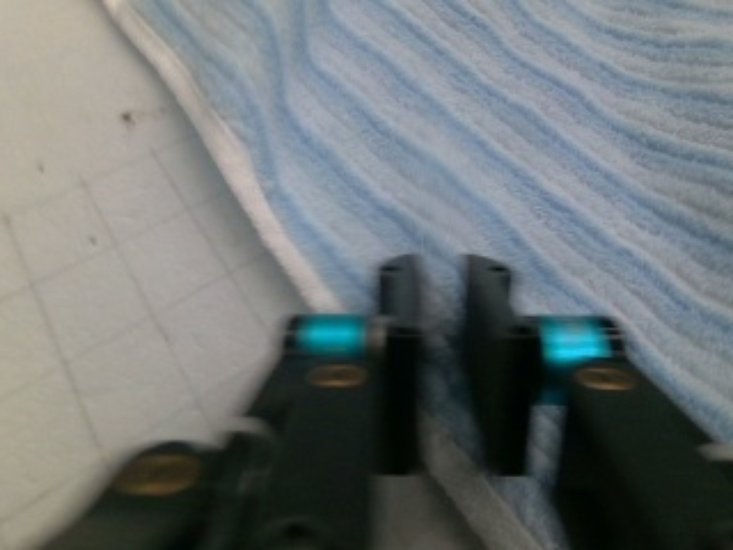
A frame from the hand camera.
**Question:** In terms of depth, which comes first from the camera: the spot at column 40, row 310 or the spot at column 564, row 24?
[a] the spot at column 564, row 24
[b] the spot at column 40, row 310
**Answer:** [b] the spot at column 40, row 310

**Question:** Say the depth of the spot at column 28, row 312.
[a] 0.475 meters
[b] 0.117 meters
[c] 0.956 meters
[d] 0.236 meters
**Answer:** [b] 0.117 meters

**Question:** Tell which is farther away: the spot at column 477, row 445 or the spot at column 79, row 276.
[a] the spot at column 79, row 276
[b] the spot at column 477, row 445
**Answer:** [a] the spot at column 79, row 276

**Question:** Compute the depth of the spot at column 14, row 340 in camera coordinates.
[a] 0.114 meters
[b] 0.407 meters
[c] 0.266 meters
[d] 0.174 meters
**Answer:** [a] 0.114 meters

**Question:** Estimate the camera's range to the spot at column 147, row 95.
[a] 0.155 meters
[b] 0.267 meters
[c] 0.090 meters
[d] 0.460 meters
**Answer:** [a] 0.155 meters

